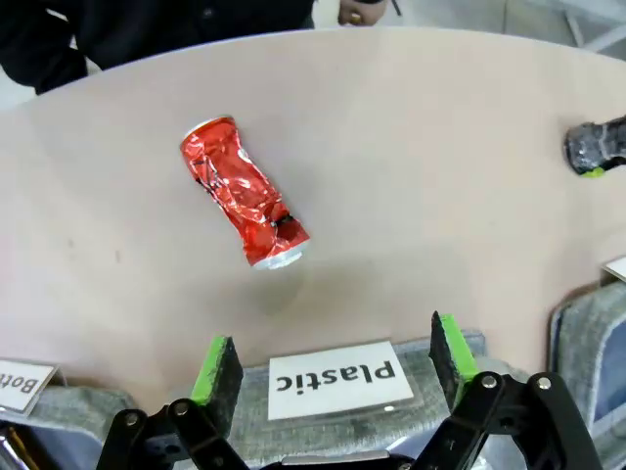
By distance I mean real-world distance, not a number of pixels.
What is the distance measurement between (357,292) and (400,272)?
4.3 centimetres

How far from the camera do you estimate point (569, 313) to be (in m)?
0.298

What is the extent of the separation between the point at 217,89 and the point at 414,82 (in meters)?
0.185

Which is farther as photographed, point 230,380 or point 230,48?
point 230,48

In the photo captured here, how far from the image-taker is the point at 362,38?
306 millimetres

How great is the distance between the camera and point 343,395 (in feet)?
0.812

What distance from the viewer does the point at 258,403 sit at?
258 millimetres

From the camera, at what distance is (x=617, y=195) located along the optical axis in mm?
326

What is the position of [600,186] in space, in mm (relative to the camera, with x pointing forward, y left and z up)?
(323, -343, 64)

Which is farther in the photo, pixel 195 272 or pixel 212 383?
pixel 195 272

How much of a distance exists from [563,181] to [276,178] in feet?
1.013

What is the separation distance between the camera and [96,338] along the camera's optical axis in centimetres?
29.4

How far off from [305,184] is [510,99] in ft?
0.778

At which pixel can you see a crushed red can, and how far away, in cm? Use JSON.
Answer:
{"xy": [245, 206], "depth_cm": 26.3}

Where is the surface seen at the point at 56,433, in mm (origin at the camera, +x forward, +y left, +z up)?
(287, 298, -223)

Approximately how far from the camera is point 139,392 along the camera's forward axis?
0.298 m

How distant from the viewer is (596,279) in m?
0.325

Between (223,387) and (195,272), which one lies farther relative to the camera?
(195,272)
